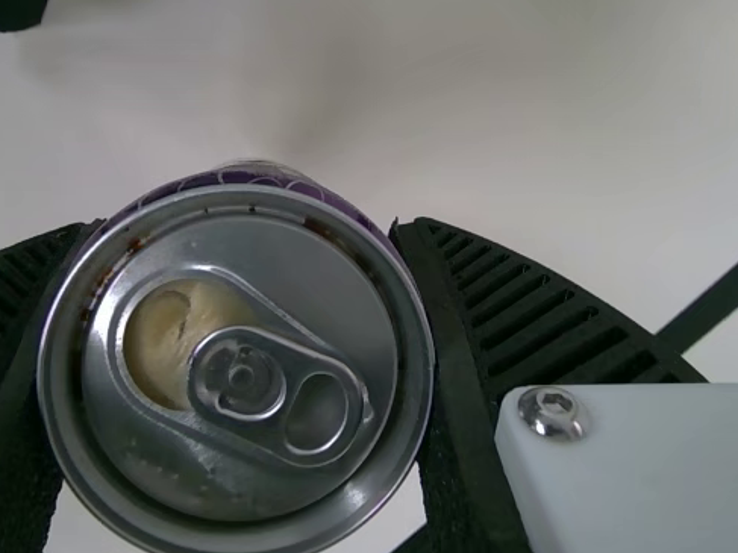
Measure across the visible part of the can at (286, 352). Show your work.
Real size ≈ 5.5 cm
Opposite edges: (48, 432), (422, 307)
Size in the image = √((422 - 48)² + (432 - 307)²) = 394 px
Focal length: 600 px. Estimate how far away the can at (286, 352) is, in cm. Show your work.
Depth = focal length × real size / size in the image = 600 × 5.5 / 394 = 8.4 cm
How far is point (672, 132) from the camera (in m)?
0.334
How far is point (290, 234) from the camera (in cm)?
8.7
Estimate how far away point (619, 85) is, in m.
0.334
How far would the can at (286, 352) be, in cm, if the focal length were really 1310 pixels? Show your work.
Depth = focal length × real size / size in the image = 1310 × 5.5 / 394 = 18.3 cm
